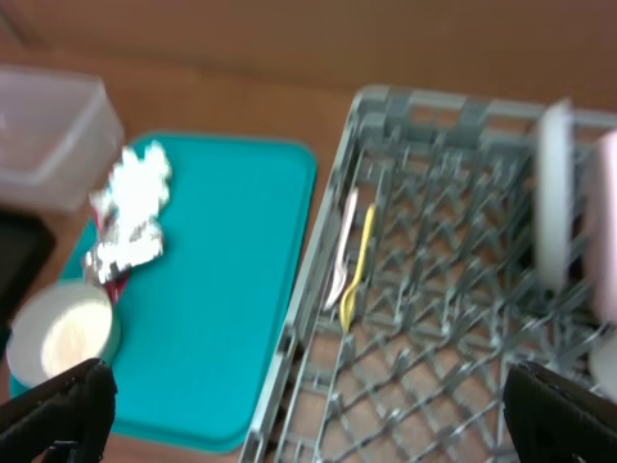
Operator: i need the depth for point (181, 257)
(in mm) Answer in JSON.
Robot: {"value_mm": 552}
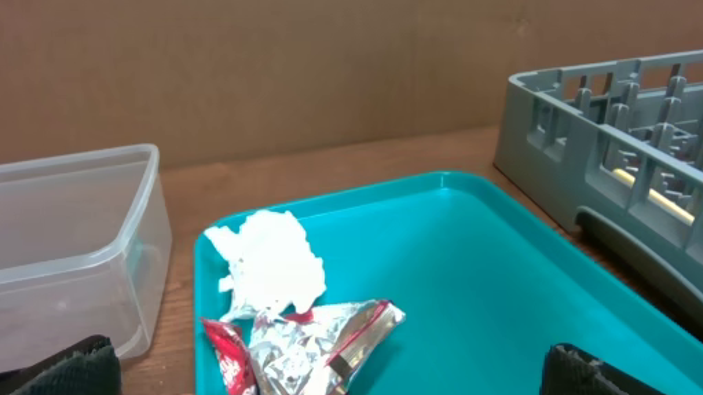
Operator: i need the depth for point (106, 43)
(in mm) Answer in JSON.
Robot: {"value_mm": 523}
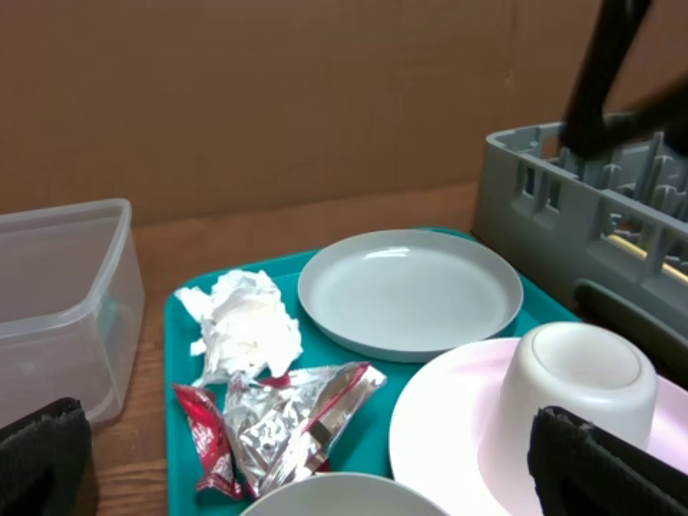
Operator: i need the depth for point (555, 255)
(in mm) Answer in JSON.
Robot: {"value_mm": 415}
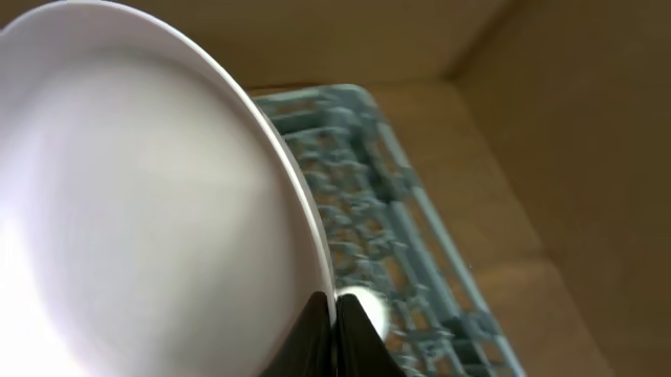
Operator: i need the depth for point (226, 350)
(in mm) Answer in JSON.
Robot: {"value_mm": 135}
